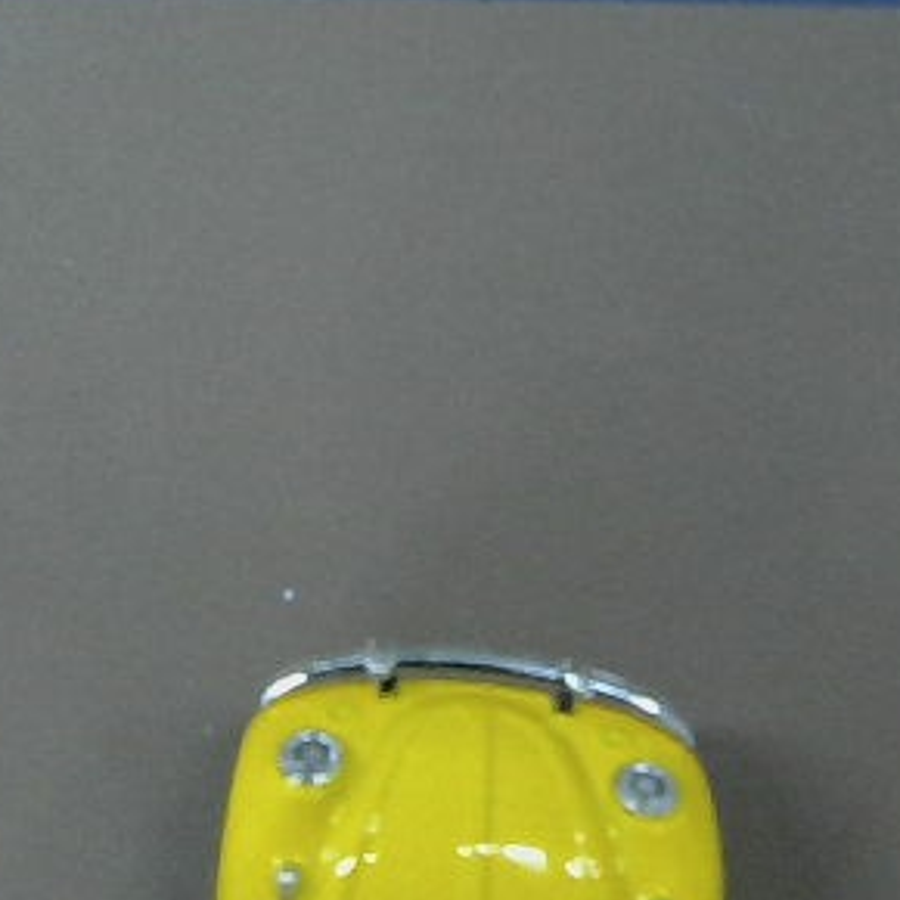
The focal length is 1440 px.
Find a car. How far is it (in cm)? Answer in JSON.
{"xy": [445, 814], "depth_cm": 13.0}
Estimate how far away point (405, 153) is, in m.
0.179
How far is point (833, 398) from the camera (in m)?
0.171
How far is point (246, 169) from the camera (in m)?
0.181
